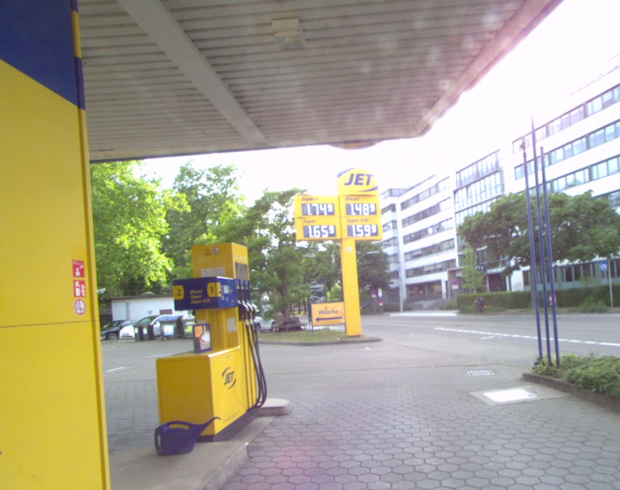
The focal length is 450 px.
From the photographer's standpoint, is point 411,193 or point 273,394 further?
point 411,193

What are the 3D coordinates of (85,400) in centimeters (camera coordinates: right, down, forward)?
(-130, 94, 287)

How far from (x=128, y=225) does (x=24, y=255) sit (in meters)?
37.9

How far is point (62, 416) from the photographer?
2677 mm

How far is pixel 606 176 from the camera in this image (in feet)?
127

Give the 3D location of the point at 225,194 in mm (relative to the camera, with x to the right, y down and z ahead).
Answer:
(-10277, -6410, 63414)

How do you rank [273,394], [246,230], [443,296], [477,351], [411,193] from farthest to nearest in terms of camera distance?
[411,193] → [443,296] → [246,230] → [477,351] → [273,394]

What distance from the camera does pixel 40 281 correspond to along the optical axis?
106 inches

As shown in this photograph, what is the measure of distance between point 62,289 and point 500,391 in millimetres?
7095

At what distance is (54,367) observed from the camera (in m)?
2.68

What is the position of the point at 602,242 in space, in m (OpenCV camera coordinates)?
(18.64, -0.30, 26.01)

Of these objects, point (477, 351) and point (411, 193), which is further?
point (411, 193)

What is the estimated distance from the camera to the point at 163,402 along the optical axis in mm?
4810

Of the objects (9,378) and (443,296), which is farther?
(443,296)

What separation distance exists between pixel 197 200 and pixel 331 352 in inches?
1814

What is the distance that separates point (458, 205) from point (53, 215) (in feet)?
210

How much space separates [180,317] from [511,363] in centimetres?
891

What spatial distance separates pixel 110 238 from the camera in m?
37.7

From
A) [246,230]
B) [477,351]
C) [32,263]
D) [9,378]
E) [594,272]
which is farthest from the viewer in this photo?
[594,272]

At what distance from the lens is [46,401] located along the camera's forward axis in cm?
259

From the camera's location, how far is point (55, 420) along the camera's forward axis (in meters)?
2.63

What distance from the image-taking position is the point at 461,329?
901 inches

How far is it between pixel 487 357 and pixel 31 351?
1227cm
